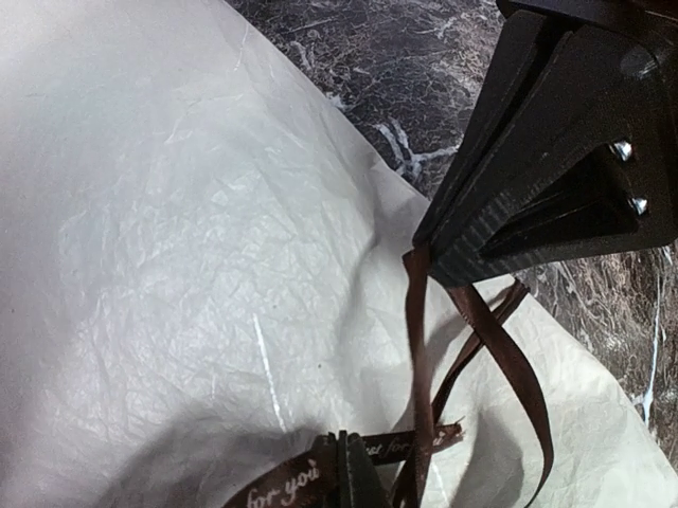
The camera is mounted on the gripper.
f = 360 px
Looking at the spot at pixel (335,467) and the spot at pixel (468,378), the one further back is the spot at pixel (468,378).
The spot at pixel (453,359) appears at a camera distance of 11.2 centimetres.
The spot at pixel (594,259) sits 18.0 centimetres from the camera.
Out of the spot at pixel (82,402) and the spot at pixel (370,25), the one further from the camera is the spot at pixel (370,25).
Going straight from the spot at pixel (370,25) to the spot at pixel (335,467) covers 22.8 centimetres.
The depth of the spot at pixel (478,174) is 8.5 centimetres.
